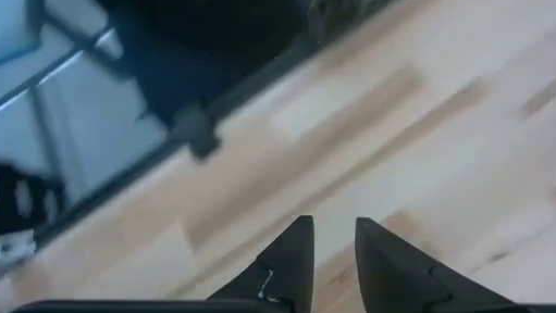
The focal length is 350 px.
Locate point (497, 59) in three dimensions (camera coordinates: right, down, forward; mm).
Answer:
(160, -71, 248)

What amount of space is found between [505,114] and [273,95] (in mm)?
172

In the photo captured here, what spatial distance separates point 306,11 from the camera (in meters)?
0.252

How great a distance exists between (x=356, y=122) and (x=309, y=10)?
8.6cm

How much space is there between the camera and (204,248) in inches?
10.11

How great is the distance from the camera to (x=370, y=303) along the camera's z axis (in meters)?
0.086

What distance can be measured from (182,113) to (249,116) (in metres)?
0.058

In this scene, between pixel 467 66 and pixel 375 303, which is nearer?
pixel 375 303

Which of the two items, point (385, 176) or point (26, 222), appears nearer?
point (385, 176)

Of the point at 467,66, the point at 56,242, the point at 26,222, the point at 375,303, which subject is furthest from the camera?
the point at 26,222

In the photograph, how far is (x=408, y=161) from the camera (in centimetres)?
23.8

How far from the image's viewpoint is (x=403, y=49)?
0.275m

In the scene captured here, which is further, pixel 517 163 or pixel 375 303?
pixel 517 163

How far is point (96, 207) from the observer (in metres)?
0.301

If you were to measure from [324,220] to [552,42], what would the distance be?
20.7 centimetres

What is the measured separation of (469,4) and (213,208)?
0.842 ft

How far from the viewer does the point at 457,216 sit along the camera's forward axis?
0.214 meters

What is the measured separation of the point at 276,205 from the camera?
25.4 centimetres

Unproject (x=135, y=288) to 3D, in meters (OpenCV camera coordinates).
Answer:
(-0.104, 0.097, 0.260)

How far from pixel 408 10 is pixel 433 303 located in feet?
0.938

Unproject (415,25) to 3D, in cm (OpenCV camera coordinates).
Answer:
(11.1, -10.6, 28.0)

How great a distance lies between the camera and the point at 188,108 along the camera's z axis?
30.3 cm

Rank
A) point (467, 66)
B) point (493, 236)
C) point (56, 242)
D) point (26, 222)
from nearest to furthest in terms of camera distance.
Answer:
point (493, 236), point (467, 66), point (56, 242), point (26, 222)
